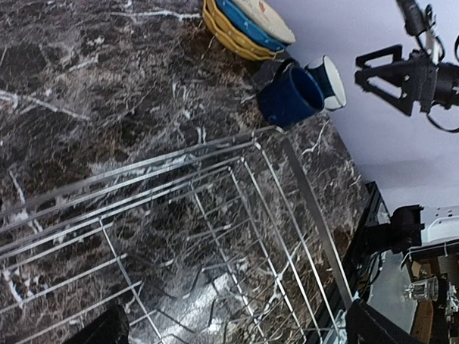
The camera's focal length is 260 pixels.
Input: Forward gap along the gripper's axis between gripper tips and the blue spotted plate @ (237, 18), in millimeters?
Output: 388 millimeters
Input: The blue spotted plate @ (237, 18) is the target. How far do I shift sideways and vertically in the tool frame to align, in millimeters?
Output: 4 millimeters right / 185 millimeters up
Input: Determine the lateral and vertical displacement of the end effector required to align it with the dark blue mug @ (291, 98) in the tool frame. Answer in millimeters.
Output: 90 millimeters right / 50 millimeters up
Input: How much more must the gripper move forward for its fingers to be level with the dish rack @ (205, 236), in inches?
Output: 7.6 inches
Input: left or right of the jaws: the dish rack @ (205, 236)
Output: left
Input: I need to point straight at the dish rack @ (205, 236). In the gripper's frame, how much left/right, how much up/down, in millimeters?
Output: 35 millimeters left / 97 millimeters down
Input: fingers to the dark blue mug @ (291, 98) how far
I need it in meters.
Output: 0.363 meters
